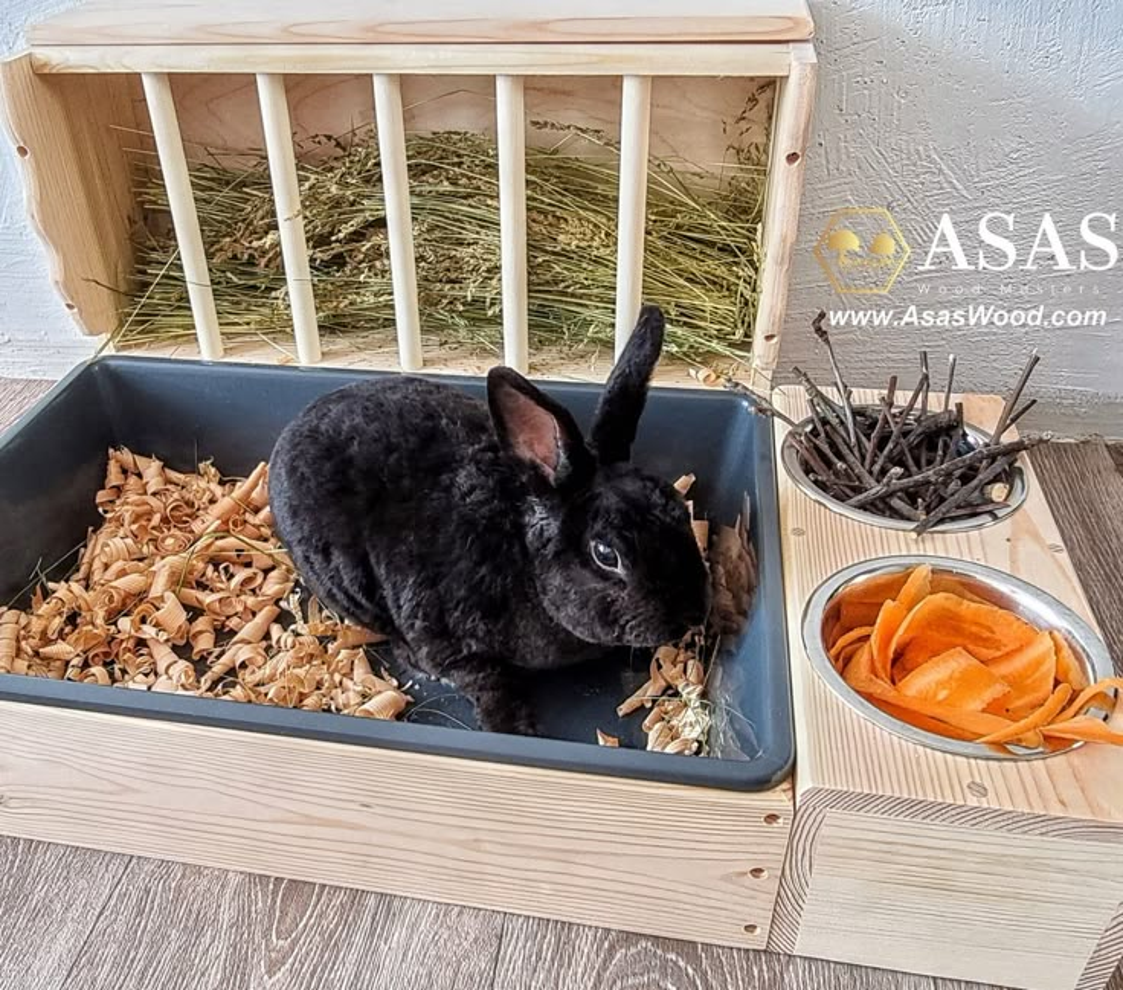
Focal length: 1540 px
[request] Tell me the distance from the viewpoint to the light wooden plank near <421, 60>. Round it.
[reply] approximately 0.87 metres
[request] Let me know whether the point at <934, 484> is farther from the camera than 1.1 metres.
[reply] no
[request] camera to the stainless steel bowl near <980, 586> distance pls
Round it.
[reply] approximately 0.80 metres
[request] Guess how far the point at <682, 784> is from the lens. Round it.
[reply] approximately 0.71 metres
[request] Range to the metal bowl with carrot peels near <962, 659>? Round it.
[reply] approximately 0.76 metres
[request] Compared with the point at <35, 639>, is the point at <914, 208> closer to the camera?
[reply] no
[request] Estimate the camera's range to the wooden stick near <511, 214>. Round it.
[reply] approximately 0.91 metres
